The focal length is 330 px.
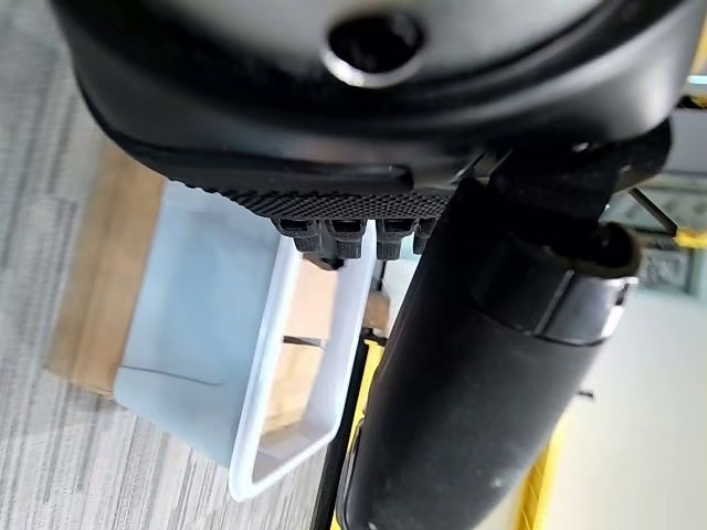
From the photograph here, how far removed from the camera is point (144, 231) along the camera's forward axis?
566 mm

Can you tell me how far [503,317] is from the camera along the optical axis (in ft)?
0.181

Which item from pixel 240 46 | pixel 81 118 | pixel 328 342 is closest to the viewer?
pixel 240 46

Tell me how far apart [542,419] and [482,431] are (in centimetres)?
1.1

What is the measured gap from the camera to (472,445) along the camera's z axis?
66 mm

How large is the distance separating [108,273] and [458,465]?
69.1 centimetres

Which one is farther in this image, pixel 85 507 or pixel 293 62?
pixel 85 507

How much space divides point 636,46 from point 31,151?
77.2 centimetres

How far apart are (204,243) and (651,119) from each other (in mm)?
559

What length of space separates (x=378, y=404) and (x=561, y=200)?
0.178 ft

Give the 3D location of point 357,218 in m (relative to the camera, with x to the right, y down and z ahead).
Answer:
(-0.004, -0.019, 0.104)

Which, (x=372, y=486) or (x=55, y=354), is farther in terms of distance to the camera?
(x=55, y=354)

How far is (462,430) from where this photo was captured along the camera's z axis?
65 mm

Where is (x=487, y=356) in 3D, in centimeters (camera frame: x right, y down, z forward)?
(2.0, 1.3, 5.8)

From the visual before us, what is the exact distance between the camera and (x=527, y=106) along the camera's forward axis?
1.79 inches

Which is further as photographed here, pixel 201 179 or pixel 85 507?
pixel 85 507

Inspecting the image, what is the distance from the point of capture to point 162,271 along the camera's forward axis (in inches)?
21.33

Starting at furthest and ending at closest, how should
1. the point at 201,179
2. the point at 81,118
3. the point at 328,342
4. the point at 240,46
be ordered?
the point at 328,342 → the point at 81,118 → the point at 201,179 → the point at 240,46

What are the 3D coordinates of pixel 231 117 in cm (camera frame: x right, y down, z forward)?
(-2.0, -2.4, 4.9)

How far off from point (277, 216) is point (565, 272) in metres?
0.077

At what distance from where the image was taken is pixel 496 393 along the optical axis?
6.0 cm

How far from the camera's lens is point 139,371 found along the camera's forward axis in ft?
1.738

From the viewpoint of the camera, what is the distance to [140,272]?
0.556 metres
